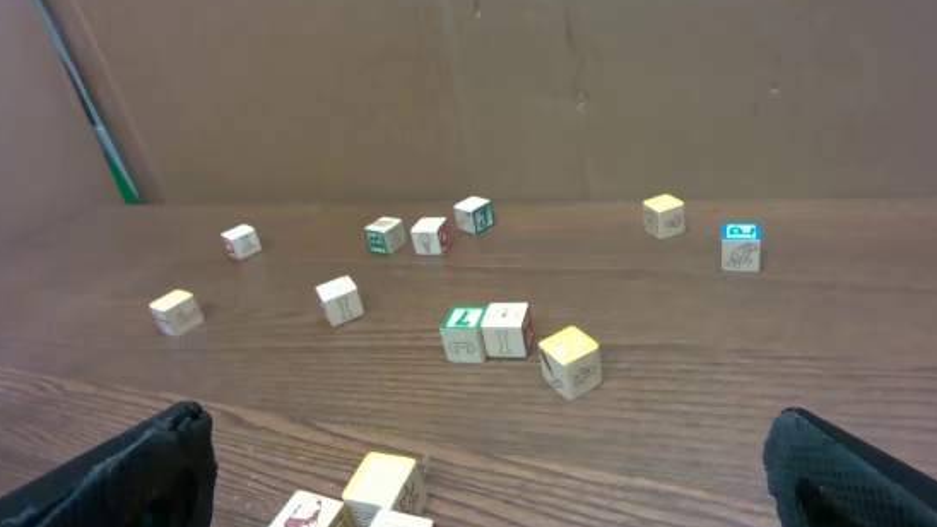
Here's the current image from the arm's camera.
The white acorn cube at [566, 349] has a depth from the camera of 14.0 inches.
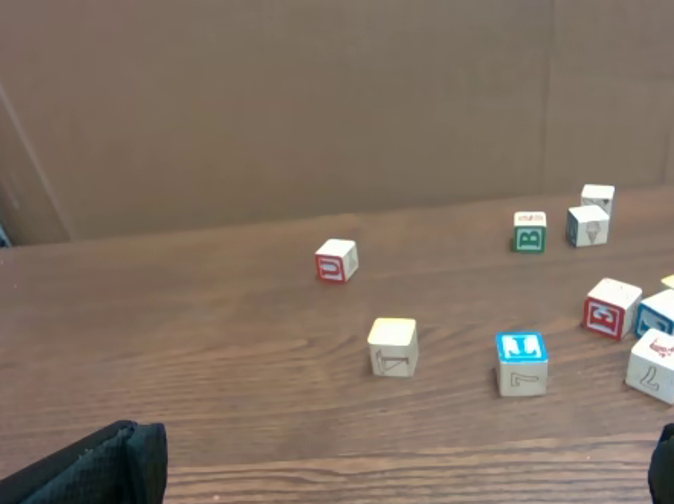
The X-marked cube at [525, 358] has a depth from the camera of 12.3 inches.
